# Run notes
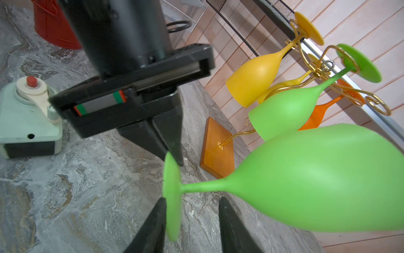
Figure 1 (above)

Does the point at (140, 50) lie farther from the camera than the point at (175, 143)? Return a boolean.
false
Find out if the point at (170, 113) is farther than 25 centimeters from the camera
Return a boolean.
false
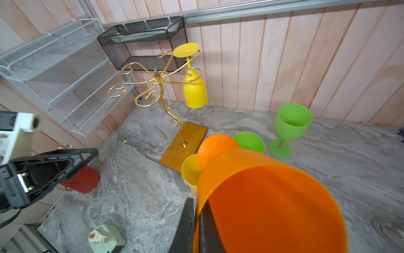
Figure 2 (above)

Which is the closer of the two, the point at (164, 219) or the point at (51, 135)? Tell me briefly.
The point at (164, 219) is in front.
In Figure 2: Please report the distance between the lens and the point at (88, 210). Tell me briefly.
Close to 53.4 centimeters.
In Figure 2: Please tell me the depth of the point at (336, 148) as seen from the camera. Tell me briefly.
Approximately 47.7 centimeters.
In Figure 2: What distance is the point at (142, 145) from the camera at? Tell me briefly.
The point at (142, 145) sits about 66.9 centimeters away.
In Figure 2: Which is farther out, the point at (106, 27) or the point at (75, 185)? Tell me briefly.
It's the point at (106, 27).
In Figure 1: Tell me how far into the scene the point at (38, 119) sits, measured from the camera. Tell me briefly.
It's roughly 17.9 centimeters from the lens.
